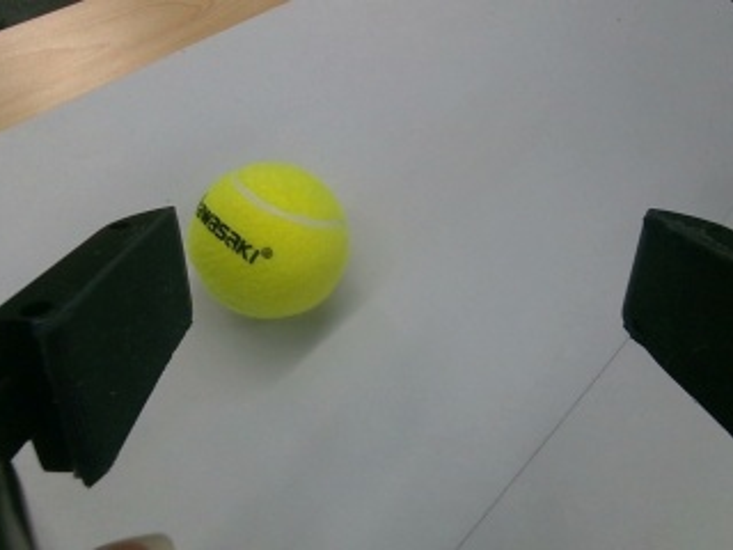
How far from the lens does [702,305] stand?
7.7 centimetres

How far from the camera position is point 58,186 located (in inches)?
9.78

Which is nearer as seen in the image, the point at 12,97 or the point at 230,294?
the point at 230,294

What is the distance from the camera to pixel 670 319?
8.3cm

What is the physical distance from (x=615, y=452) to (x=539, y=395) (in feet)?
0.137

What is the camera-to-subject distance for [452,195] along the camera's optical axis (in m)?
0.277

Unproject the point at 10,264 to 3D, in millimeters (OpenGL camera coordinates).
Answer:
(-163, 5, -227)

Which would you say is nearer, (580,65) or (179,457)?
(179,457)

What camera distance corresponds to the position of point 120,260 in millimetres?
74

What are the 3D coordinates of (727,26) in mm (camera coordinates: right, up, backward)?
(291, 200, -391)

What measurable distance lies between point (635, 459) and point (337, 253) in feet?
0.545

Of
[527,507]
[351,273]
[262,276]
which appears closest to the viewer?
[262,276]

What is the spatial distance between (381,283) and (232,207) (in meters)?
0.088

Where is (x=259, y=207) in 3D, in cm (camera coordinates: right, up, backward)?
(-4.0, 2.5, -18.5)

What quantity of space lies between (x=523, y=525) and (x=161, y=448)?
0.499 feet

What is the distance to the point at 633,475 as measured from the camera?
221mm

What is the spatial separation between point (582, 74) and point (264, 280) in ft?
0.926

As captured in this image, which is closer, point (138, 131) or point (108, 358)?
point (108, 358)

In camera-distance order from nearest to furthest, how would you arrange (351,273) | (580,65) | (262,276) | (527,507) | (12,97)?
1. (262,276)
2. (527,507)
3. (351,273)
4. (12,97)
5. (580,65)

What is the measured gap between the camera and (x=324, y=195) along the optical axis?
20.1cm

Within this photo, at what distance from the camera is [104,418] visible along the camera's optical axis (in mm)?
70

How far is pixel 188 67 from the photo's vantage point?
29.2 centimetres

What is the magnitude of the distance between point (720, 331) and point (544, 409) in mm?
167
